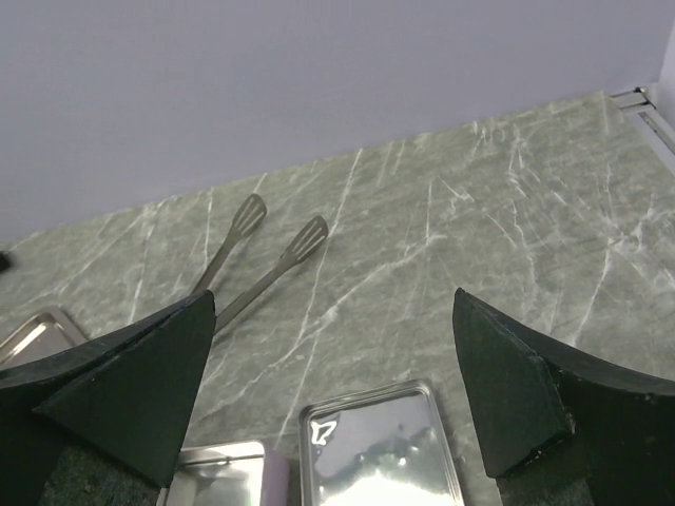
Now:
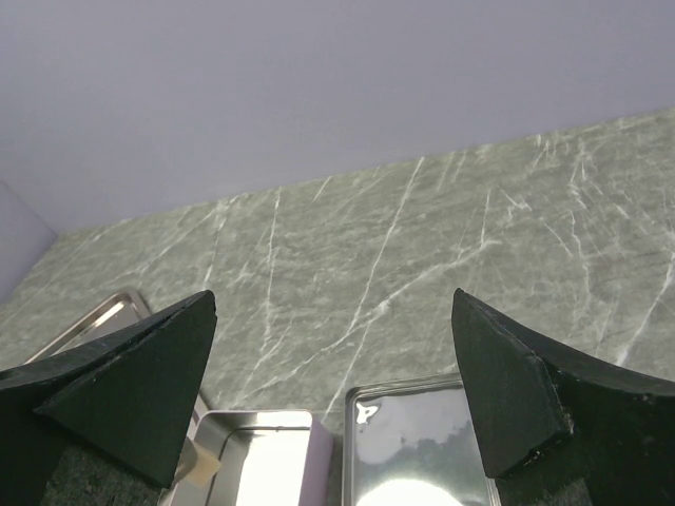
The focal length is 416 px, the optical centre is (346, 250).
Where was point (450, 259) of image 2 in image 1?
[397, 258]
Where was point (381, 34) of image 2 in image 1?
[308, 20]
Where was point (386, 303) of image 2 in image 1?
[334, 309]
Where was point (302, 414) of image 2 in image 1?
[252, 444]
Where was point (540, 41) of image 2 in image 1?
[472, 27]
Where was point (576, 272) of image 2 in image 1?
[521, 263]
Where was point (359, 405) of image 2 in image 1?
[313, 423]
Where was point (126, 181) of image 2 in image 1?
[32, 190]
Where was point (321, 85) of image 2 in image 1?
[247, 77]
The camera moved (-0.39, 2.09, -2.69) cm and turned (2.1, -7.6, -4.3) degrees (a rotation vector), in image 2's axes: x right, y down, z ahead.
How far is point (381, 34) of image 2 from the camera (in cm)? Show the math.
In image 1: (308, 20)
Lens distortion: small
Corrected for the turn = (308, 20) rotated by (-2.1, 7.6, 4.3) degrees = (380, 40)
Shift in y = 40 - 34 = 6 px, too small to triangulate
Depth: about 51.7 cm
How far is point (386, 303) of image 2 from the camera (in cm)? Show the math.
In image 1: (334, 309)
Lens distortion: small
Corrected for the turn = (334, 309) rotated by (-2.1, 7.6, 4.3) degrees = (384, 326)
Shift in y = 326 - 303 = 23 px
Pixels from centre = 326 - 250 = 76 px
Depth = (focal length * move down - pixels from centre * move ahead) / shift = (416 * 2.09 - 76 * (-2.69)) / 23 = (869.44 - (-204.44)) / 23 = 1073.88 / 23 = 46.7 cm
